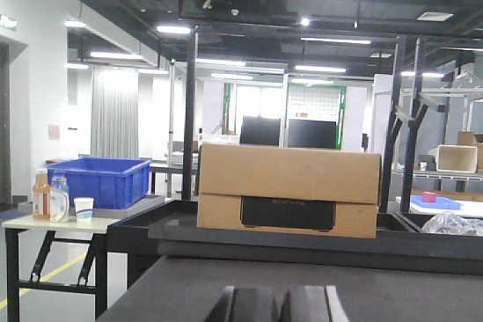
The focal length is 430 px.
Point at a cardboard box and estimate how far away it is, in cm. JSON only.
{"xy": [289, 188], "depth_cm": 110.5}
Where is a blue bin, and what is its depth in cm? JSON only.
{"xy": [98, 181], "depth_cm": 172.4}
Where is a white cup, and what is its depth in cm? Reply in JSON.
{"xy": [84, 207], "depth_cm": 164.5}
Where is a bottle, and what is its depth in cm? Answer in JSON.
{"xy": [41, 196], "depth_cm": 164.6}
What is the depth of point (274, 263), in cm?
114.5
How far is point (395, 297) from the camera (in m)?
0.925
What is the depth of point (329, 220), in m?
1.130
